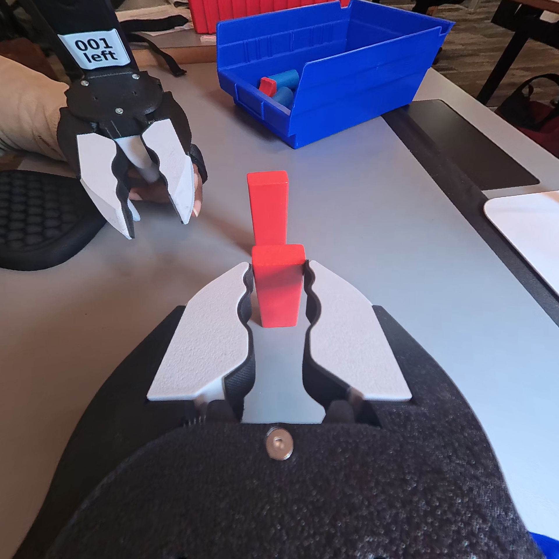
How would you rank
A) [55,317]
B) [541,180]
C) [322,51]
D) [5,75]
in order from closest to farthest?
[55,317] → [5,75] → [541,180] → [322,51]

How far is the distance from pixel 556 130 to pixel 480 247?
200.5 cm

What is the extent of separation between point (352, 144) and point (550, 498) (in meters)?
0.407

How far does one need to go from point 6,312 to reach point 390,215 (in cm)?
39.6

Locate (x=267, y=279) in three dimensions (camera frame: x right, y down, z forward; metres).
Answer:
(-0.007, 0.000, 0.139)

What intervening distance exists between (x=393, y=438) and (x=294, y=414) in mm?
134

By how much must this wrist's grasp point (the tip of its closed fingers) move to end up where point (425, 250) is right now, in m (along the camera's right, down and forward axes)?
(0.154, -0.022, 0.103)

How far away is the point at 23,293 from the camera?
0.725 feet

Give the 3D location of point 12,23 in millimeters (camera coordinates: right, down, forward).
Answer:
(-2851, -2736, 2503)

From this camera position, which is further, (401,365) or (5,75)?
(5,75)

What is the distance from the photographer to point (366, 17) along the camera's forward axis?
0.423 meters

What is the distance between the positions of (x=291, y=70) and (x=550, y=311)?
0.513 meters

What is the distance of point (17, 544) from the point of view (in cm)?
13.4

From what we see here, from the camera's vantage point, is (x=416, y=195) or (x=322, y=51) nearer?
(x=416, y=195)

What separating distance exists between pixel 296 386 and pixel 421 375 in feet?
0.414

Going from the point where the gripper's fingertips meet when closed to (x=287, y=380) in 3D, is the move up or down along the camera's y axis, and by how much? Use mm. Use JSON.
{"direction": "down", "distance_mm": 86}

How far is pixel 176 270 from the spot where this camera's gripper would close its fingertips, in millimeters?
137

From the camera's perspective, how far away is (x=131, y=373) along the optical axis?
0.068 metres

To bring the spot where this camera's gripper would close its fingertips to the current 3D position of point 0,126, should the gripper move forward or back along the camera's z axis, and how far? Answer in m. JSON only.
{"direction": "forward", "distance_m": 0.147}

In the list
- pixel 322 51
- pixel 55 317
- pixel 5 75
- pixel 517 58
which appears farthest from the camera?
pixel 517 58

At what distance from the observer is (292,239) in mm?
257

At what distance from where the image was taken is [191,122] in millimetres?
396

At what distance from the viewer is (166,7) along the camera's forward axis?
0.705 meters

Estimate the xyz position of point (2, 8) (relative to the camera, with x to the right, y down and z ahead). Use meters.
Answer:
(-2.861, -2.804, 2.422)

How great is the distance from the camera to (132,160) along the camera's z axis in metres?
0.214

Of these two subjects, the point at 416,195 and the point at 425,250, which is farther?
the point at 416,195

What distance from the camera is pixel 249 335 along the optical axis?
80mm
